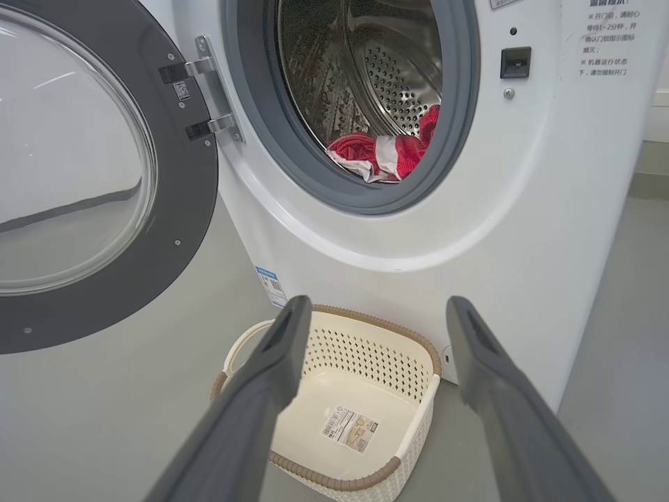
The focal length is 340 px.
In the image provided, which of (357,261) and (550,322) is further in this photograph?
(357,261)

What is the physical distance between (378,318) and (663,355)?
0.439 metres

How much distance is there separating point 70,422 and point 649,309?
41.16 inches

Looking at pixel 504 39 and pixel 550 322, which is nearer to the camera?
pixel 504 39

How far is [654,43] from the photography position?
17.7 cm

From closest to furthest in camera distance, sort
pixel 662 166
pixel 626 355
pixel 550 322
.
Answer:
pixel 550 322 < pixel 626 355 < pixel 662 166

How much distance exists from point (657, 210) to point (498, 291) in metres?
0.724

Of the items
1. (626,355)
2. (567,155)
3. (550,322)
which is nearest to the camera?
(567,155)

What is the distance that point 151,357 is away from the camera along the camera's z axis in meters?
0.736

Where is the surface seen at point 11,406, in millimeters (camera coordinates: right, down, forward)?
(-642, 310, 708)

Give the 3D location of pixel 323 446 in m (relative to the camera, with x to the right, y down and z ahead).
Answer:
(-0.015, 0.278, 0.486)

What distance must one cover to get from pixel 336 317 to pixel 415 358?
5.47 inches

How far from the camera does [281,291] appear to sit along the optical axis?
0.693m

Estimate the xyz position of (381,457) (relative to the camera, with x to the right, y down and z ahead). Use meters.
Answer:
(0.063, 0.276, 0.451)

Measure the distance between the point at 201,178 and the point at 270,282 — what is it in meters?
0.265

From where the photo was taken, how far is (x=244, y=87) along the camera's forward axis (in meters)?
0.452

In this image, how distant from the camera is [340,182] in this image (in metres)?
0.476

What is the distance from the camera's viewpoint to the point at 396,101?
0.595 m

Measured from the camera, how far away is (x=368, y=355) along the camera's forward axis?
21.08 inches

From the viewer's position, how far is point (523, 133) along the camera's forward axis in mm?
266

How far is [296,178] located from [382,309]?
227 mm

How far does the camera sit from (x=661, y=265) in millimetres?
594
